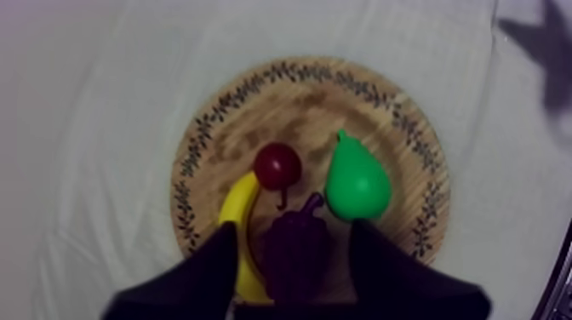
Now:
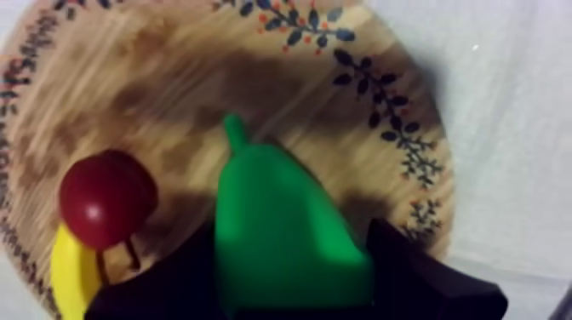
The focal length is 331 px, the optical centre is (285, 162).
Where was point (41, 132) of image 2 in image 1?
[235, 134]
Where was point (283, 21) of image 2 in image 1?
[372, 98]
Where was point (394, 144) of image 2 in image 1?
[417, 153]
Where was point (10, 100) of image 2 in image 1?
[220, 113]
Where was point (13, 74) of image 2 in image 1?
[228, 100]
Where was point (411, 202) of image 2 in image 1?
[427, 183]
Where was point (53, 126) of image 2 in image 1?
[245, 132]
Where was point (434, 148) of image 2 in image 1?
[436, 155]
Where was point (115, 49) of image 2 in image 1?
[294, 101]
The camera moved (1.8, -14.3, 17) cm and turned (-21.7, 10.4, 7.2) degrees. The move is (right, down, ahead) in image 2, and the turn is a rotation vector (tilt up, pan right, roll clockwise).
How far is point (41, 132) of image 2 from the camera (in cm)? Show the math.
In image 1: (235, 134)
Lens distortion: too large to triangulate
Depth ≈ 16.7 cm
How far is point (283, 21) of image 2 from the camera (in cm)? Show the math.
In image 1: (372, 98)
Lens distortion: too large to triangulate
Depth ≈ 14.3 cm
